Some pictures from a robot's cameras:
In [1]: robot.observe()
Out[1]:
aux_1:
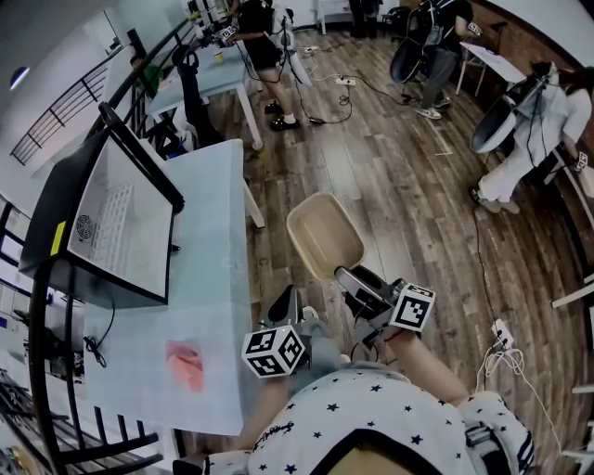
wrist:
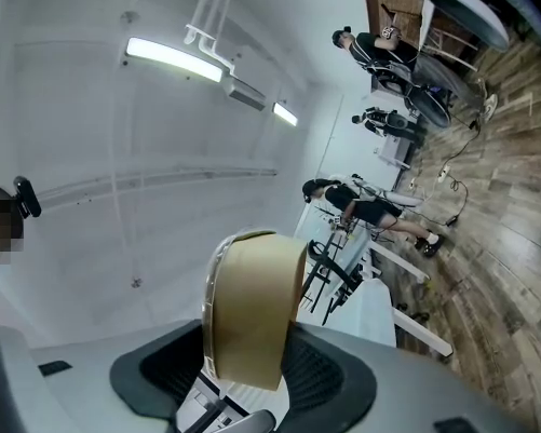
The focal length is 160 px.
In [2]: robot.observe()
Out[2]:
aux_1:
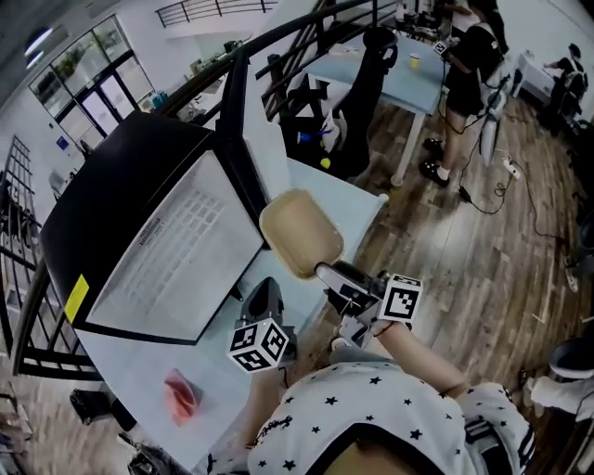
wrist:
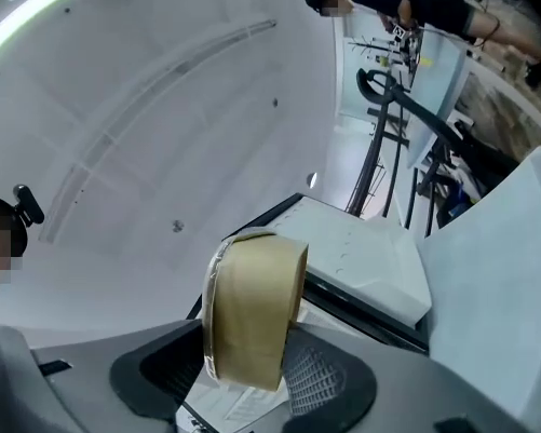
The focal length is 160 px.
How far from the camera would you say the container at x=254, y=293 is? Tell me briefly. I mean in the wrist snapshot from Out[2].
The depth of the container at x=254, y=293 is 0.3 feet.

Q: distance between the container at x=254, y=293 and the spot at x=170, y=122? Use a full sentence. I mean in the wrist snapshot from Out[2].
The Euclidean distance from the container at x=254, y=293 to the spot at x=170, y=122 measures 8.6 feet.

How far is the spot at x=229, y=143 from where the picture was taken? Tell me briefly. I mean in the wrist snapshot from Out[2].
The camera depth at the spot at x=229, y=143 is 9.7 feet.

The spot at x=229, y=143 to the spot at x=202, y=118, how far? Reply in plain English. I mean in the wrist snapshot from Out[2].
Straight-line distance, the spot at x=229, y=143 to the spot at x=202, y=118: 2.4 feet.

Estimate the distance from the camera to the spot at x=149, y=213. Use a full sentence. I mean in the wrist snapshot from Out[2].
As far as I can tell, the spot at x=149, y=213 is 6.5 feet from the camera.

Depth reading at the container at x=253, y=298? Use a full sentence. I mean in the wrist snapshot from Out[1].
In camera coordinates, the container at x=253, y=298 has a depth of 0.3 feet.

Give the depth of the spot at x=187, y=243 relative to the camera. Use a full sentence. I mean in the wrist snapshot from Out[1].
Along the camera's viewing axis, the spot at x=187, y=243 is 9.9 feet out.

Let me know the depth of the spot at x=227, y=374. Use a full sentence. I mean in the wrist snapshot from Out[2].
The distance from the camera to the spot at x=227, y=374 is 0.3 feet.

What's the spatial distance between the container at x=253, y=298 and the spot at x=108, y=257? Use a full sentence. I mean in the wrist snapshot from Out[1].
Measured in 3D, the distance from the container at x=253, y=298 to the spot at x=108, y=257 is 9.2 feet.

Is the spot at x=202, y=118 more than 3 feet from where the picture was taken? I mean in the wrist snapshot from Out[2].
Yes

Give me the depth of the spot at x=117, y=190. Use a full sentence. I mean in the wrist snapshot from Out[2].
The spot at x=117, y=190 has a depth from the camera of 4.9 feet.

